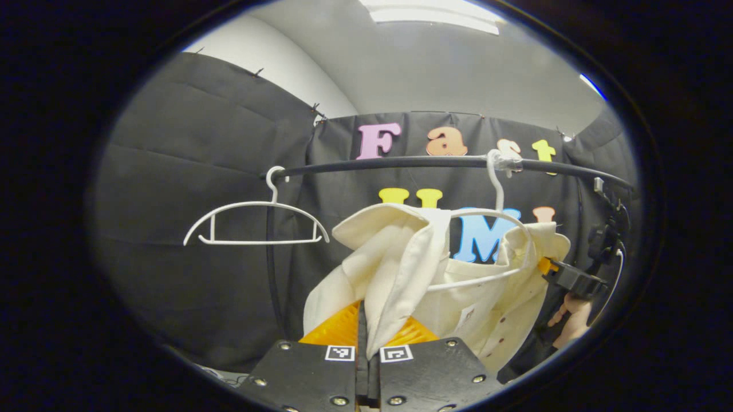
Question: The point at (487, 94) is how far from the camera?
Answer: 57.9 inches

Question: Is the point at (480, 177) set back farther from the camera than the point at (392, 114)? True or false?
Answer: False

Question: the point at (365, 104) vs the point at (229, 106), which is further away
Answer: The point at (365, 104)

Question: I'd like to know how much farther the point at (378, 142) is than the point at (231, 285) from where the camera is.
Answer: 15.5 inches

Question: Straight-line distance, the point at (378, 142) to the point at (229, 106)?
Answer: 35.8 inches

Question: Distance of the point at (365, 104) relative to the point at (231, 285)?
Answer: 117.0 inches

